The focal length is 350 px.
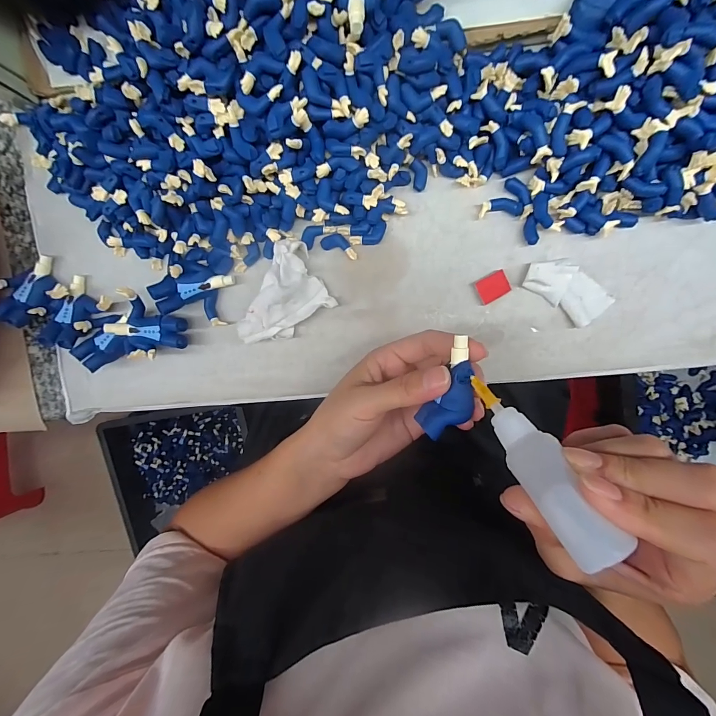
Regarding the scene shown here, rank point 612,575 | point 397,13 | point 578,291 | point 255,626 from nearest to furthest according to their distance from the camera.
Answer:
1. point 612,575
2. point 255,626
3. point 397,13
4. point 578,291

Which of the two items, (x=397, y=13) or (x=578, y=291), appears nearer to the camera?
(x=397, y=13)

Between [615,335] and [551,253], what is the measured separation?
7.5 centimetres

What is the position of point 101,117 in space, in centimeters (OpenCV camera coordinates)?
(-16.4, -15.4, 22.6)

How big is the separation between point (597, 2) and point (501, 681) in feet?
1.24

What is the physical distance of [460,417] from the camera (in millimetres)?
188

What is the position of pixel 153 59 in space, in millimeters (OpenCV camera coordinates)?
(-117, -171, 202)

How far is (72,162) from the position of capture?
0.821ft

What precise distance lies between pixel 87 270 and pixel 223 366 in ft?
0.44

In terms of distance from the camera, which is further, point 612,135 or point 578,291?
point 578,291

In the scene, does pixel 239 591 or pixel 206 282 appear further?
pixel 206 282

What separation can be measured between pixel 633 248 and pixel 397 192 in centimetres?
17.2

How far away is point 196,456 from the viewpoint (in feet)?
3.07

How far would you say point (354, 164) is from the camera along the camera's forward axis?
22.9 cm

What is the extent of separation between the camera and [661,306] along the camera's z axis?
0.25m

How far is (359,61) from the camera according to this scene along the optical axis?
20.1cm

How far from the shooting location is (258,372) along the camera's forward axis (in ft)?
0.92

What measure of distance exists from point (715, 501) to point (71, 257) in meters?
0.40

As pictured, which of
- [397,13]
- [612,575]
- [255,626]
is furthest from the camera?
[397,13]

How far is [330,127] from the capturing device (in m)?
0.22

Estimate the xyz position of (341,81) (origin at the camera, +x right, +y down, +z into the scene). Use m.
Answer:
(-0.010, -0.161, 0.206)

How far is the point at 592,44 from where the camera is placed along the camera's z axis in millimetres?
201

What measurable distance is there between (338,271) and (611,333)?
20.5cm
